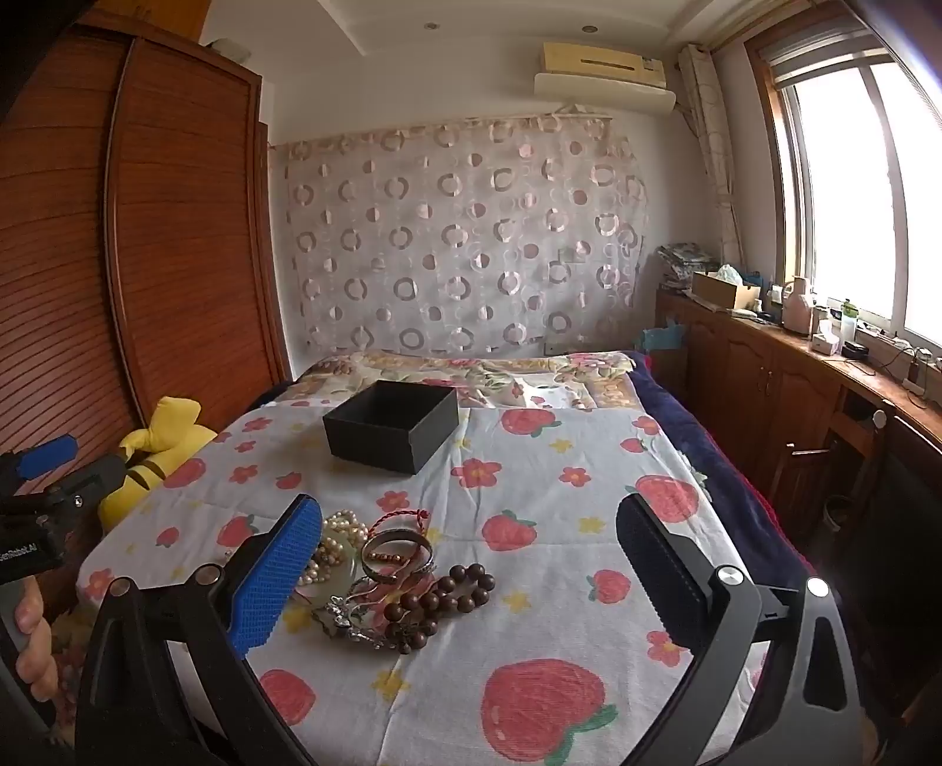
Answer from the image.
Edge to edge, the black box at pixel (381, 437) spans 16.1cm.
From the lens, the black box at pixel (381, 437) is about 38.8cm away.
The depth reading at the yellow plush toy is 60.3cm.
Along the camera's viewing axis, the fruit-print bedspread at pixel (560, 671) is 18.0cm out.
